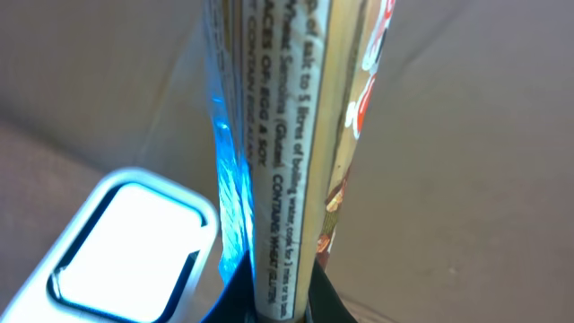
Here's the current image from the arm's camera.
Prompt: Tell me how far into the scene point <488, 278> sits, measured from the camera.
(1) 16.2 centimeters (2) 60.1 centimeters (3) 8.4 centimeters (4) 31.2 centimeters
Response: (4) 31.2 centimeters

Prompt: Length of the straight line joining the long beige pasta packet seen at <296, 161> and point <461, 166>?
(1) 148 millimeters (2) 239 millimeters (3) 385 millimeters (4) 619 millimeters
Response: (2) 239 millimeters

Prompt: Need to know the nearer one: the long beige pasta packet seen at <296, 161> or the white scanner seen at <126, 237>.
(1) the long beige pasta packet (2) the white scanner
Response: (1) the long beige pasta packet

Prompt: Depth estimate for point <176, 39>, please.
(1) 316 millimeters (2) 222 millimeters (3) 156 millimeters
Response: (2) 222 millimeters

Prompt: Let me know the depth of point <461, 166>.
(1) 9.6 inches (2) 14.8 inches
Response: (1) 9.6 inches

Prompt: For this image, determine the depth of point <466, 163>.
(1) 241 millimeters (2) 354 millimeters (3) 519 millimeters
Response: (1) 241 millimeters

